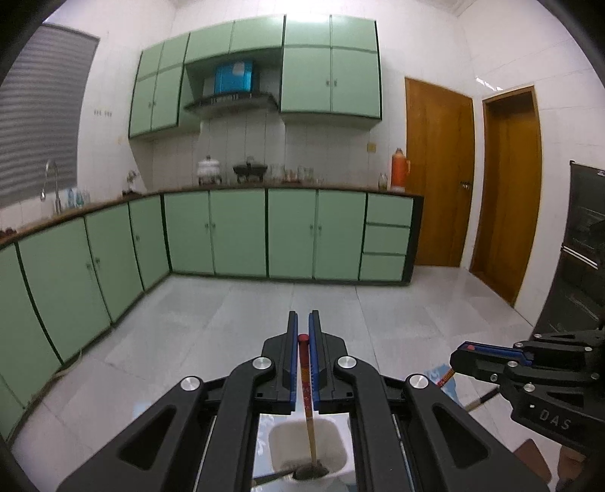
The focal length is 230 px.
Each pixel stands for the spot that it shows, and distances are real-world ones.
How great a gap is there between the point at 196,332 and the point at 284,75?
193.0cm

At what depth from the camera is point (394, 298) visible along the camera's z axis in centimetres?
169.0

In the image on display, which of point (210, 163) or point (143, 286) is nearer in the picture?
point (143, 286)

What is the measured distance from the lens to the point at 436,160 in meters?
1.946

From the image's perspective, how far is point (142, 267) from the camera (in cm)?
148.3

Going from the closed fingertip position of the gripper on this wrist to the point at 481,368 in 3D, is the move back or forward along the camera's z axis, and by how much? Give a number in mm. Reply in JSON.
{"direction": "back", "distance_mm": 36}

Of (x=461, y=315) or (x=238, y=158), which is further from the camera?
(x=238, y=158)

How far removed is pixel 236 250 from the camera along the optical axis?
181.3 cm

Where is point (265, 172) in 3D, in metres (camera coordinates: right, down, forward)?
(-0.316, -0.719, 1.854)

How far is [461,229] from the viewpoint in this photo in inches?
85.70

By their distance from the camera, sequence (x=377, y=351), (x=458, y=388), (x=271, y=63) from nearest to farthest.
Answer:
(x=458, y=388) → (x=377, y=351) → (x=271, y=63)

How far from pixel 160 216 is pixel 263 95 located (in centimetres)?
130.7

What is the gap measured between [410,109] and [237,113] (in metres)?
1.716

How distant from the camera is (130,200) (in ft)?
4.188

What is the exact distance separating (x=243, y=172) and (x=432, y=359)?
1.910 metres

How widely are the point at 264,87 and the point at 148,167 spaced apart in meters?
1.506

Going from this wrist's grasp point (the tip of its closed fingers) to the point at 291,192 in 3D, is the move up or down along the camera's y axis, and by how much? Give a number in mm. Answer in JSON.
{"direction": "up", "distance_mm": 504}

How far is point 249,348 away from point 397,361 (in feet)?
2.582

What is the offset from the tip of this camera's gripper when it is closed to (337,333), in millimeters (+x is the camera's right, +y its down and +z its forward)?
(206, 412, 1167)

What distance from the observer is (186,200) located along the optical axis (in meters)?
1.687

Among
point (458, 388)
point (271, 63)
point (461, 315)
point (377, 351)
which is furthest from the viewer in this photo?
point (271, 63)

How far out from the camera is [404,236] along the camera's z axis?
5.528 ft

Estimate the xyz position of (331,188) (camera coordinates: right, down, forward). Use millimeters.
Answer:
(208, -492, 1602)

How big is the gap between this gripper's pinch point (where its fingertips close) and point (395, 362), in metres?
1.158

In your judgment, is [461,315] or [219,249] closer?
[461,315]

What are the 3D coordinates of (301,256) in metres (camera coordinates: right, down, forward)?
(-0.006, -0.006, 1.800)

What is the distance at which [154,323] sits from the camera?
4.067 feet
